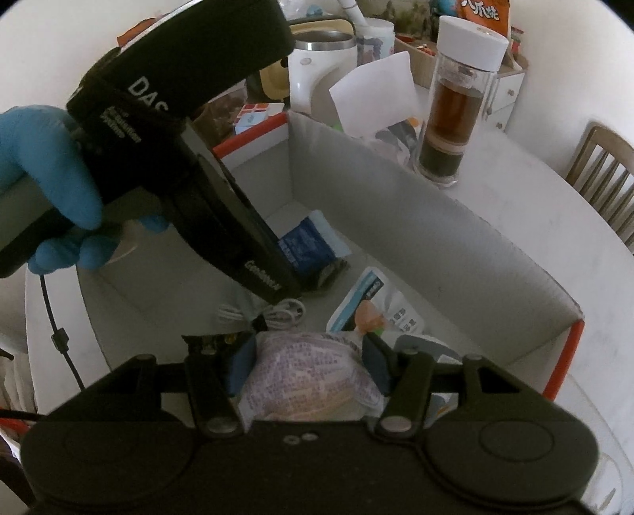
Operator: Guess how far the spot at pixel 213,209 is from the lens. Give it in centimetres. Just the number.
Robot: 10
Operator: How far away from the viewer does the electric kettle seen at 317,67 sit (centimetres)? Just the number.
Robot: 28
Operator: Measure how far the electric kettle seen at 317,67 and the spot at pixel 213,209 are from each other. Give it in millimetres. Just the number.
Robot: 278
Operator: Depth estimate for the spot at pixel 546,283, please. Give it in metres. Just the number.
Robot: 0.13
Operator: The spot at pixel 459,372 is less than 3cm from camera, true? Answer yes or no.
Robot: no
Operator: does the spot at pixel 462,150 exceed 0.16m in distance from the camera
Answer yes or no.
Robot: yes
